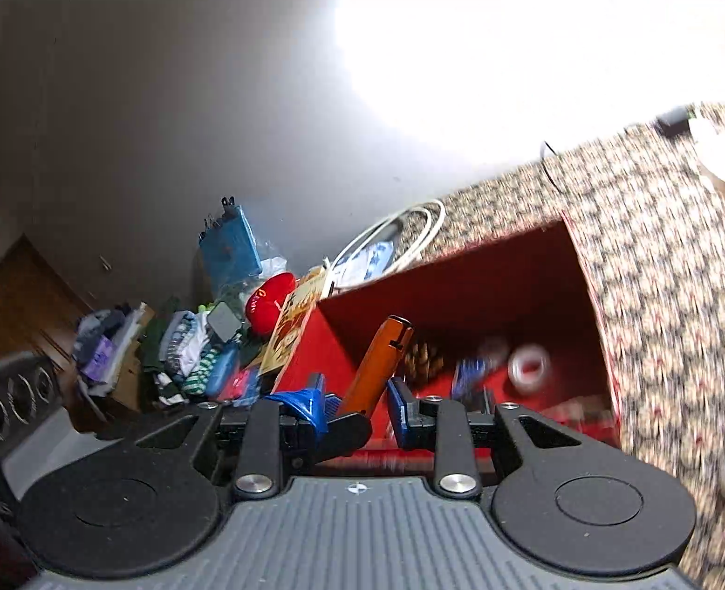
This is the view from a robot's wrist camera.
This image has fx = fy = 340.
At what distance from the camera does the surface at (609, 202) appear? A rough figure will do.
=> About 37 cm.
For the surface at (80, 420) and the surface at (628, 153), how much farther from the camera is the first? A rough figure will do.
=> About 114 cm.
How far does the camera sit from the surface at (620, 152)? A rough figure will do.
=> About 42 cm.
For this image, is the camera closer to the surface at (183, 143) or not, when compared with the surface at (440, 566)? (yes/no)
=> No.
